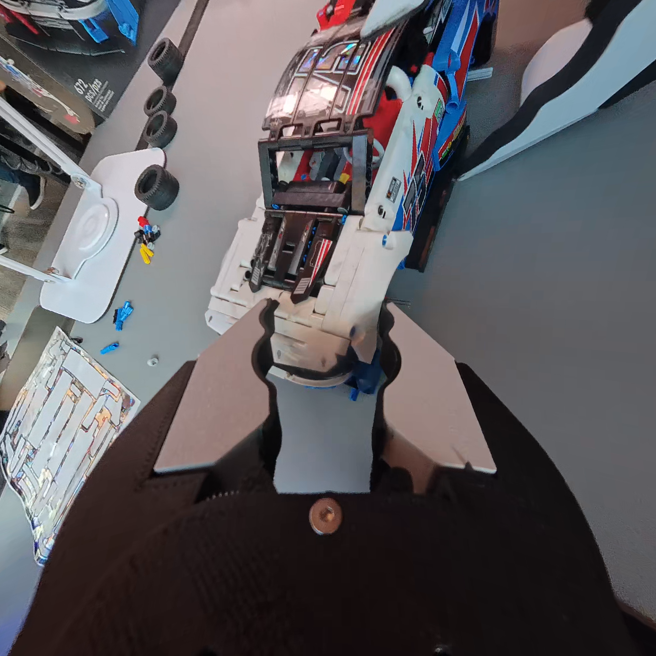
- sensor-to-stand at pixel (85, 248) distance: 33.6 cm.
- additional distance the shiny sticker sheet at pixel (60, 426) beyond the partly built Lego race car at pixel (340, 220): 14.1 cm.
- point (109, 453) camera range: 6.4 cm.
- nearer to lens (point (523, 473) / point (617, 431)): Point (523, 473).
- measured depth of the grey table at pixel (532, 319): 14.5 cm.
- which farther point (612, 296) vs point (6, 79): Point (6, 79).
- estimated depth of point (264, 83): 28.8 cm.
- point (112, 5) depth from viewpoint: 37.5 cm.
